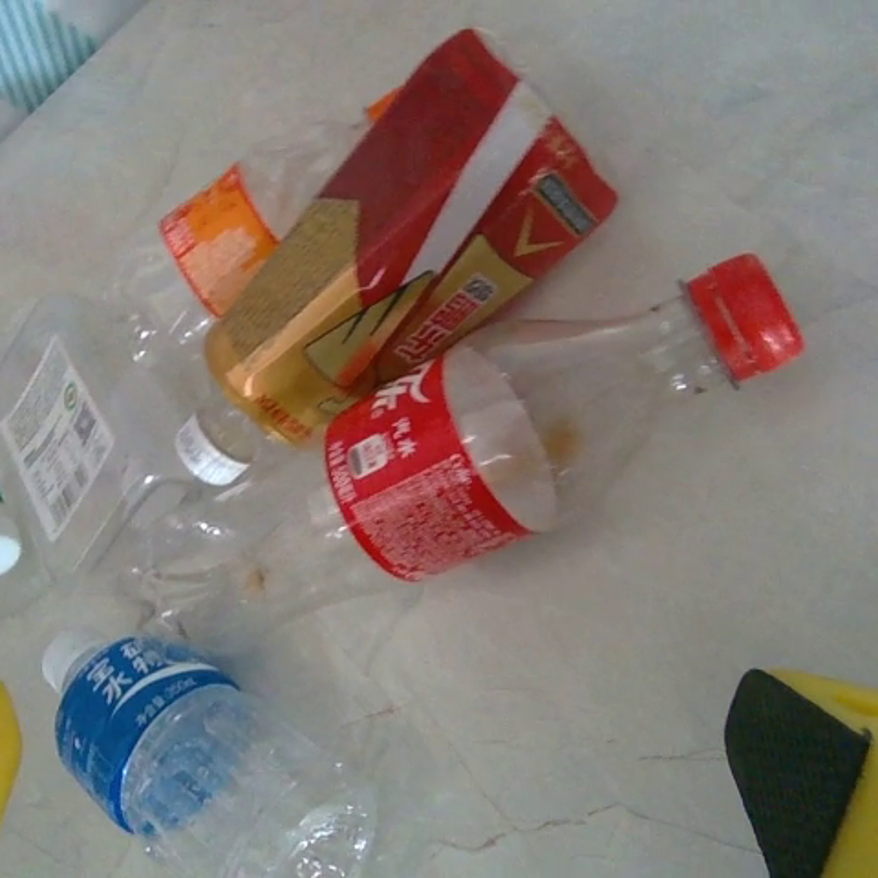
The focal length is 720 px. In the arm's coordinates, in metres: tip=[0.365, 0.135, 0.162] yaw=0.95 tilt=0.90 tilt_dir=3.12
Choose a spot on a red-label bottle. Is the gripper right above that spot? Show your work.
Red-label bottle: at (516, 460)
Going straight down, the gripper lands at: (663, 657)
Offset right in the image: about -0.022 m
Offset up in the image: about 0.055 m
Image right, in the arm's axes = (cos(yaw), sin(yaw)) = (cos(0.95), sin(0.95)) = (0.582, 0.813)
Image up, in the arm's axes = (-sin(yaw), cos(yaw)) = (-0.813, 0.582)
Move = offset right * image right + offset up * image up = -0.022 * (0.582, 0.813) + 0.055 * (-0.813, 0.582) = (-0.058, 0.014) m
Goal = tip + move = (0.365, 0.135) + (-0.058, 0.014) = (0.307, 0.149) m
Distance to move = sqrt((-0.058)^2 + 0.014^2) = 0.060 m
Lined up (within 0.02 m)? 0.060 >= 0.02, so no
